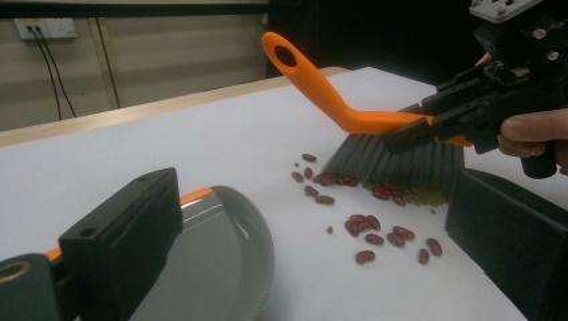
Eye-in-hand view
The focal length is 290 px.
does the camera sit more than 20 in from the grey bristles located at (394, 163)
No

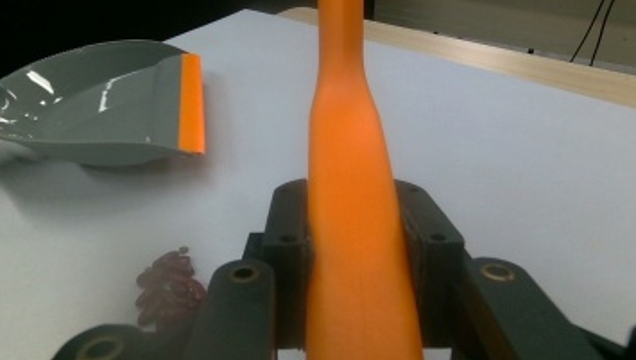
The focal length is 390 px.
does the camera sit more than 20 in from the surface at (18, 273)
No

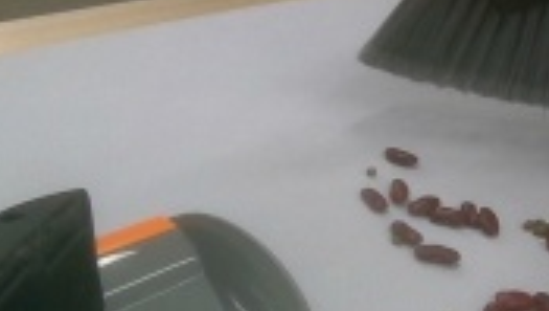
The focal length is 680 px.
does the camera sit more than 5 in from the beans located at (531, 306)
Yes

